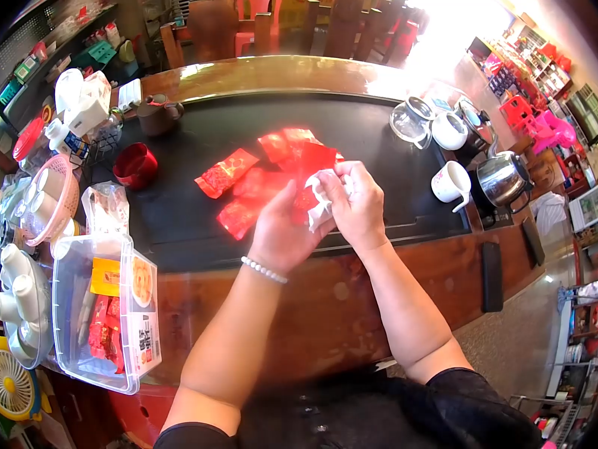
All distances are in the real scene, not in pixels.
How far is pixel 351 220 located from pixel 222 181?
225 millimetres

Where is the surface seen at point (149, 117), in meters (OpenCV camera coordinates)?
(-0.305, -0.226, 0.366)

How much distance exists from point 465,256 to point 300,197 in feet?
1.221

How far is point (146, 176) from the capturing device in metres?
0.360

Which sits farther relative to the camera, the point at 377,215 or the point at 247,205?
the point at 247,205

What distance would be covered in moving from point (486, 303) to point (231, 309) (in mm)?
518

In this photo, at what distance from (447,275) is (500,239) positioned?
257 mm

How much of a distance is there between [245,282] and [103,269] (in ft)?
0.769

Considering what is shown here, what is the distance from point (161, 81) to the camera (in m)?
1.394

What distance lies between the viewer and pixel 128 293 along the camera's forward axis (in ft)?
0.656

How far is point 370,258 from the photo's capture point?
30.3 centimetres

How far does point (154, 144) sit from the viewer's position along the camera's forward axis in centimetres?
41.7

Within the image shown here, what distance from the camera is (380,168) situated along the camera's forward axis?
0.454 meters

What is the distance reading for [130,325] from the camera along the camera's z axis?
0.614ft

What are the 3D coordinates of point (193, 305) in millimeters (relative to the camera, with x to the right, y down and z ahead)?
(-160, 121, 310)

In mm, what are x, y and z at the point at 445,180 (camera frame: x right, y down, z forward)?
(304, -94, 402)

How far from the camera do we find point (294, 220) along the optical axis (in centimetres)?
30.1

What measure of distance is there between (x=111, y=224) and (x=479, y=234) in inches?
29.30

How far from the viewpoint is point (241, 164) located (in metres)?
0.399
